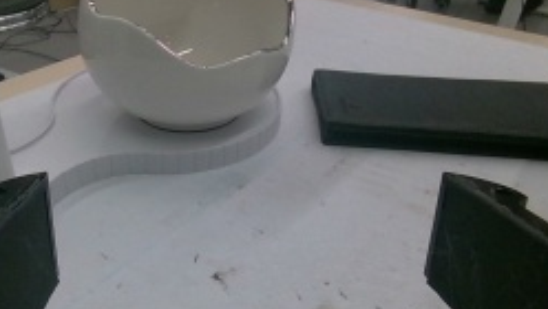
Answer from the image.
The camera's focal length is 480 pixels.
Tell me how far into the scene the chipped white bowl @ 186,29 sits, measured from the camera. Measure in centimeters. 35.3cm.
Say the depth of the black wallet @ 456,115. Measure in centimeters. It's roughly 35.9cm from the lens.
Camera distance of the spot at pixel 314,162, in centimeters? Somewhere near 32.3cm.
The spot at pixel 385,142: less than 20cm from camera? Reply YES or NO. NO
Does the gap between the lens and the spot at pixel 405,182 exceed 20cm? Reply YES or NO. YES
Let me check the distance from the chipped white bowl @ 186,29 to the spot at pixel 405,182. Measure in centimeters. approx 18.5cm
